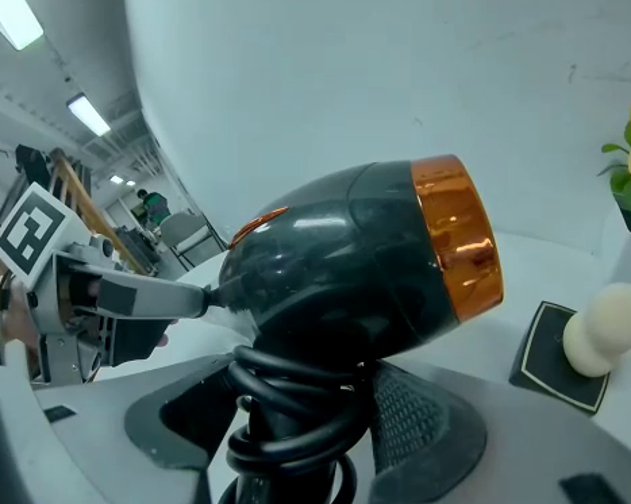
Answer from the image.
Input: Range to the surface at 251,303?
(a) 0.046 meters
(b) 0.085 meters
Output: (b)
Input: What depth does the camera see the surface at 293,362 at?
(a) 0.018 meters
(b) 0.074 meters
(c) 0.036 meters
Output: (b)
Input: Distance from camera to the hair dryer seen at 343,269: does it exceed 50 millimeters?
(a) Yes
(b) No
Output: (a)
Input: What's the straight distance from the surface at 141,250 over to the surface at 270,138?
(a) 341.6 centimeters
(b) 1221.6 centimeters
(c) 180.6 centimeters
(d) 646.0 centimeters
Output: (a)
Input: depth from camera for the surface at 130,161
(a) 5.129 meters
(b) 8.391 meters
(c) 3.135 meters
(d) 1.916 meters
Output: (c)
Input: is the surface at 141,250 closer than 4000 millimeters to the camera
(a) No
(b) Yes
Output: (b)
